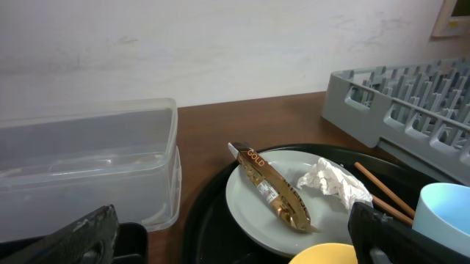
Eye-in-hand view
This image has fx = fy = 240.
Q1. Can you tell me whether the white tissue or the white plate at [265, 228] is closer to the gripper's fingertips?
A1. The white plate

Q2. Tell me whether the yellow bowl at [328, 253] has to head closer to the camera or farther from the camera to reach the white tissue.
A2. Farther

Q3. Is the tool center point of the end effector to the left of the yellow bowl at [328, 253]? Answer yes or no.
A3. Yes

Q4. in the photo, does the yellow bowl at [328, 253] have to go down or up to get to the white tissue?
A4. Up

